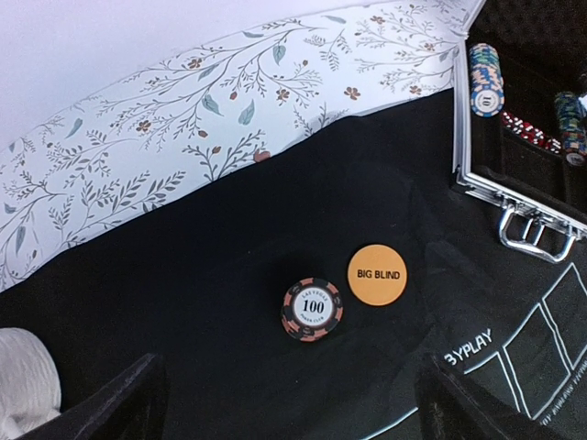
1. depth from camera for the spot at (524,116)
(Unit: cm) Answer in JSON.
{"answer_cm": 28.8}
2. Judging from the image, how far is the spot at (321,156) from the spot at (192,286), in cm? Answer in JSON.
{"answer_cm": 15.4}
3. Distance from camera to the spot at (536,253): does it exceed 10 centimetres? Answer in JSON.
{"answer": true}
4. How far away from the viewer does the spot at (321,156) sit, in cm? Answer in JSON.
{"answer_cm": 26.8}
